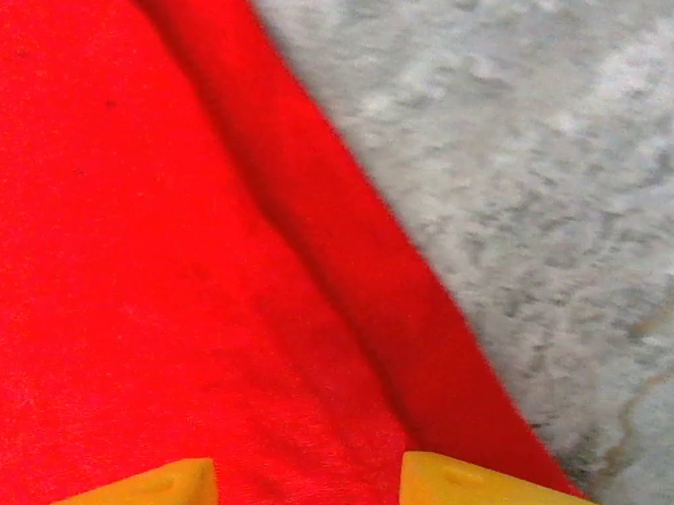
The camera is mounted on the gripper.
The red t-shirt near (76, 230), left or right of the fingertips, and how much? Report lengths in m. 0.057m to the left
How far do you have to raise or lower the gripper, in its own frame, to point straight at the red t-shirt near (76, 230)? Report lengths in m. 0.030m up
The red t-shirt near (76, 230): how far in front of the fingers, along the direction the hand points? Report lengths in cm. 5.1cm
